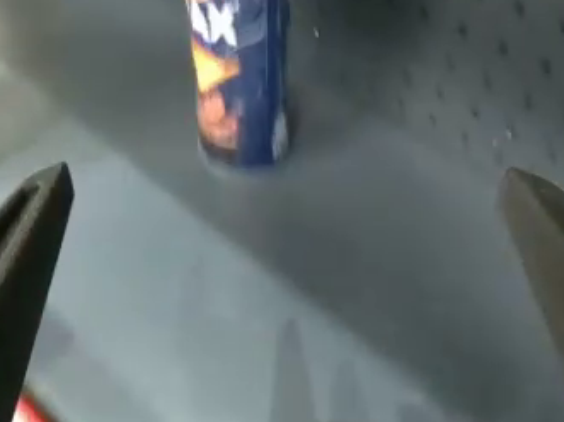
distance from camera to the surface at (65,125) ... 0.41 m
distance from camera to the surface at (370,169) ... 0.39 m
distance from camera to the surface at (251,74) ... 0.30 m
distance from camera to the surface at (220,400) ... 0.30 m
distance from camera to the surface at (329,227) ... 0.36 m
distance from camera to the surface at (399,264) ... 0.35 m
